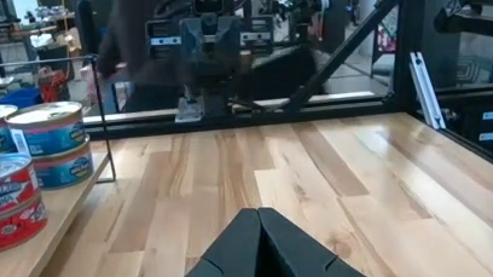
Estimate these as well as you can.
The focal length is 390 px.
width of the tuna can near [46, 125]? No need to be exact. Somewhere near 0.08 m.
